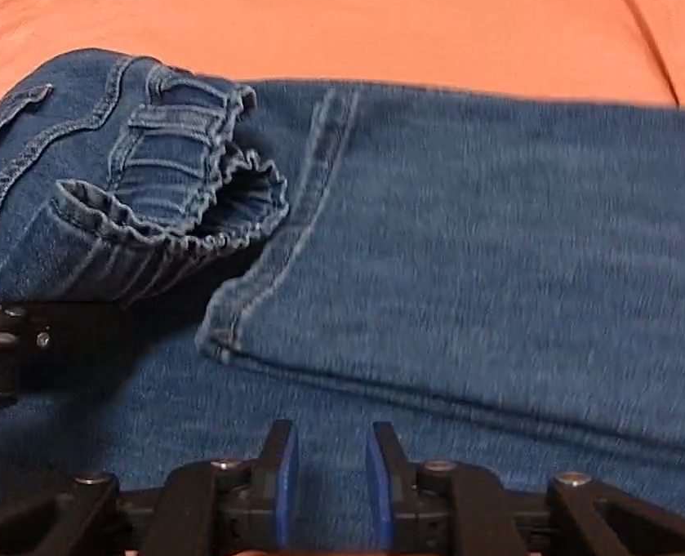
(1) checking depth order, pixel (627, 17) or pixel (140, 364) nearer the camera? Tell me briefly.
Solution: Should be pixel (140, 364).
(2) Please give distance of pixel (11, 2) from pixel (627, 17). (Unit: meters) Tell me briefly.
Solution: Close to 0.575 m.
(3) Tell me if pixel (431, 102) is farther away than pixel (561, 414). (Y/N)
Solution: Y.
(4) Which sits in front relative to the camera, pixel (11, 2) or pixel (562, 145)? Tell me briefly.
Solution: Pixel (562, 145) is in front.
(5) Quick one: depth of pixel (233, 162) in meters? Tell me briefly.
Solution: About 0.258 m.
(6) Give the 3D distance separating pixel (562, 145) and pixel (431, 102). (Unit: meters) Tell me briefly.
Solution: Around 0.070 m, point to point.
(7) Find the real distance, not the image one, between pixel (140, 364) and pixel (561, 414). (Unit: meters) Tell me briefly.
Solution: The distance is about 0.155 m.
